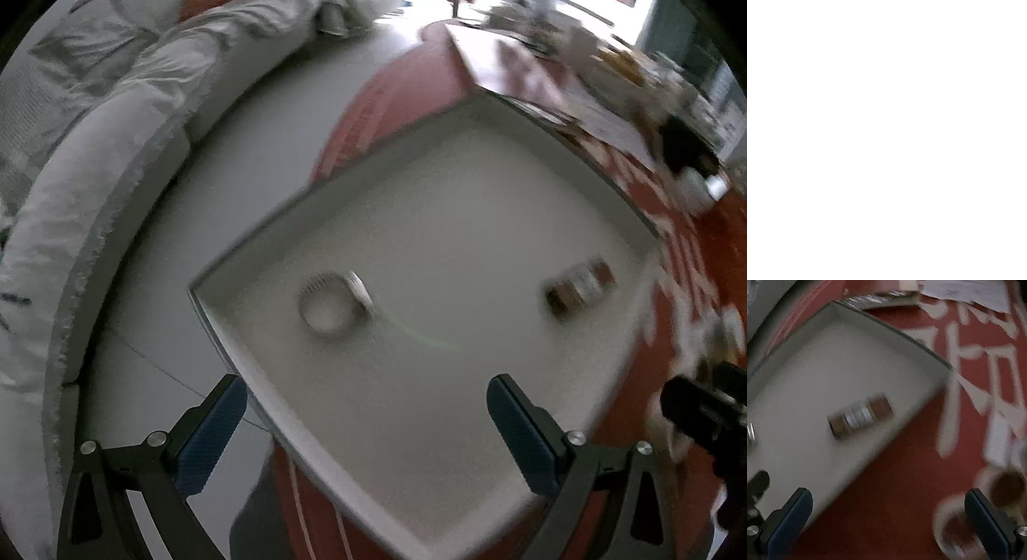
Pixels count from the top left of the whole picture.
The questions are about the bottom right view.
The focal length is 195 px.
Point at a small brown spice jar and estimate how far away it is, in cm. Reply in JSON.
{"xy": [861, 415], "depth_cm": 19.3}
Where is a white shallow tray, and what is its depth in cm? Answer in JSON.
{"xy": [785, 459], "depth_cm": 20.1}
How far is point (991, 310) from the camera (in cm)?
22.9
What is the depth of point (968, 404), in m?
0.20
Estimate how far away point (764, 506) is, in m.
0.19
